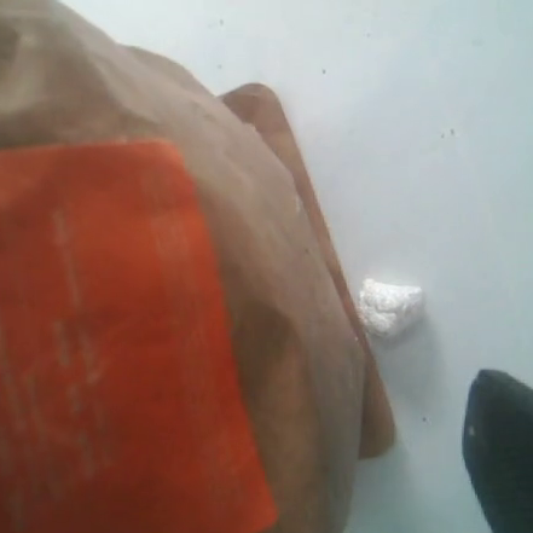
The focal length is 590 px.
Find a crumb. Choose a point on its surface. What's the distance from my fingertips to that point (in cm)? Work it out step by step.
Where the fingertips would meet: at (221, 421), depth ≈ 12.0 cm
Crumb: at (389, 306), depth ≈ 17.9 cm
Forward = object depth − fingertip depth = 17.9 − 12.0 = 5.9 cm
Right of the fingertips ≈ 5.0 cm
Down from the fingertips ≈ -1.9 cm
Distance = √(forward² + right² + down²) = √(5.9² + 5.0² + (-1.9)²) = 8.0 cm
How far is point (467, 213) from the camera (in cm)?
17.2
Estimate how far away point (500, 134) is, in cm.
16.9
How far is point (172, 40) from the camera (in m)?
0.191
